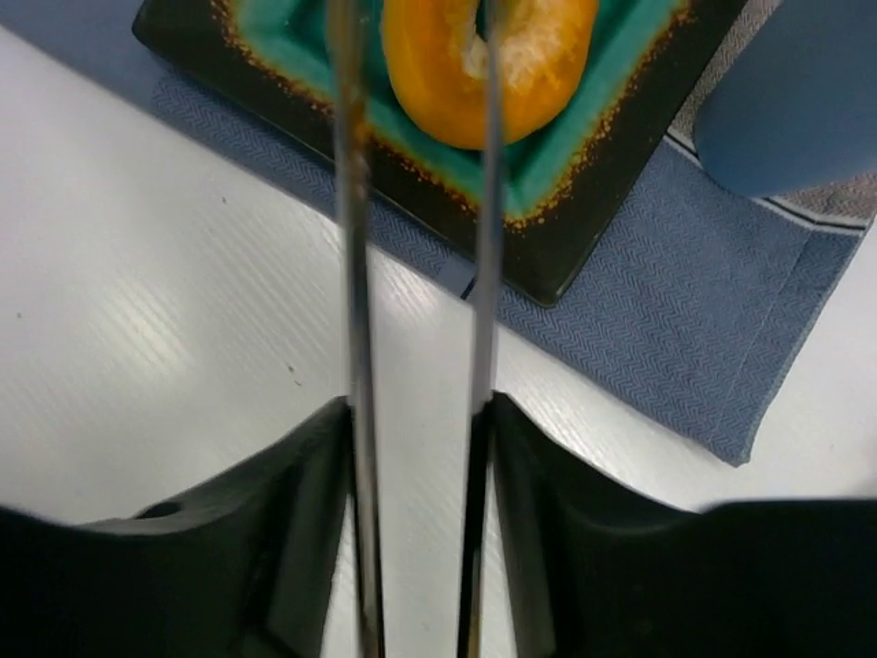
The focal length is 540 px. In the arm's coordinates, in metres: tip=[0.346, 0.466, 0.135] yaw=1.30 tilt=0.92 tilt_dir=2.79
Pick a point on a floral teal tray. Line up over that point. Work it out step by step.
Floral teal tray: pixel (256, 51)
Where the gripper would land: (408, 385)
Gap right in the picture ≈ -0.062 m
Gap up in the picture ≈ 0.140 m
Picture right, in the arm's axes = (cos(yaw), sin(yaw)) = (cos(1.30), sin(1.30)) = (0.267, 0.964)
Picture up, in the arm's axes = (-sin(yaw), cos(yaw)) = (-0.964, 0.267)
Move = gap right × picture right + gap up × picture up = -0.062 × (0.267, 0.964) + 0.140 × (-0.964, 0.267) = (-0.152, -0.022) m
Target = tip + move = (0.346, 0.466) + (-0.152, -0.022) = (0.194, 0.444) m
Length of the move = √((-0.152)² + (-0.022)²) = 0.154 m
Already lined up (within 0.02 m)? 0.154 ≥ 0.02, so no
